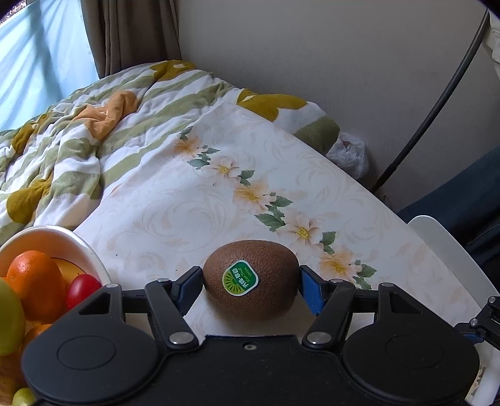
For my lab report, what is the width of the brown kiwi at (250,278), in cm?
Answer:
5.6 centimeters
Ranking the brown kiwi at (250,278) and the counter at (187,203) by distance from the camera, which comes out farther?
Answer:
The counter
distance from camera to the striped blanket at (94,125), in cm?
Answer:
50.2 centimeters
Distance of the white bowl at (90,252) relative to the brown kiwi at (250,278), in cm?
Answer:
10.9 centimeters
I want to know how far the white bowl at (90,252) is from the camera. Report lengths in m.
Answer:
0.130 meters
